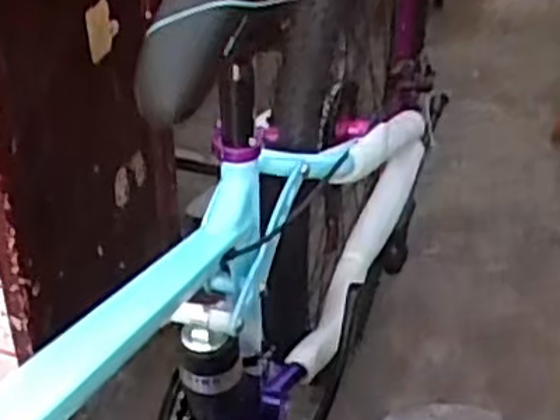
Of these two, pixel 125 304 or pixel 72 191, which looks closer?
pixel 125 304

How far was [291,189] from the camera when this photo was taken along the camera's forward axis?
84.8 cm

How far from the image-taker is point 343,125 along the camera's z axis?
45.31 inches

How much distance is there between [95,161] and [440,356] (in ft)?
1.909

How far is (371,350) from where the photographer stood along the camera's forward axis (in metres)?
1.329

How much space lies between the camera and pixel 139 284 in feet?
2.070

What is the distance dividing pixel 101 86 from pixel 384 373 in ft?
1.855

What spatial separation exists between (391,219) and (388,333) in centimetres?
32.7

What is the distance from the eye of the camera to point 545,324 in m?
1.444

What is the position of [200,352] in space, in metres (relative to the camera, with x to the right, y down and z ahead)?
(-0.065, 0.117, 0.738)

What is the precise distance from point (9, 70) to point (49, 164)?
0.495ft

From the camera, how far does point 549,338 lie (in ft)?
4.709

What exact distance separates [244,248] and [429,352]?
679mm

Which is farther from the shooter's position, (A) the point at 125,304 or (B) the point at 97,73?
(B) the point at 97,73

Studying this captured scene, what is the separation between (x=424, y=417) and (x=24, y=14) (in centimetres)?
70.0

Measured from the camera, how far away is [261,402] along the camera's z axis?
0.953 meters

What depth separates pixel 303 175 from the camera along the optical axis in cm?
84.5

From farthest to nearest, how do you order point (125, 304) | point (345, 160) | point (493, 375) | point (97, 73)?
point (493, 375) > point (97, 73) > point (345, 160) > point (125, 304)

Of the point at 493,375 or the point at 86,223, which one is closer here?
the point at 86,223

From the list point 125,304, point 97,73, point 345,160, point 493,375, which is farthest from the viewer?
point 493,375

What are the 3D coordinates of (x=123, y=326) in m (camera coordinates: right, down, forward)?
(-0.101, 0.076, 0.573)

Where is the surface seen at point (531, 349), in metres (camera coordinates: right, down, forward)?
(0.374, 0.212, 1.417)

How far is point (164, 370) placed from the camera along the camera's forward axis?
120.4 centimetres
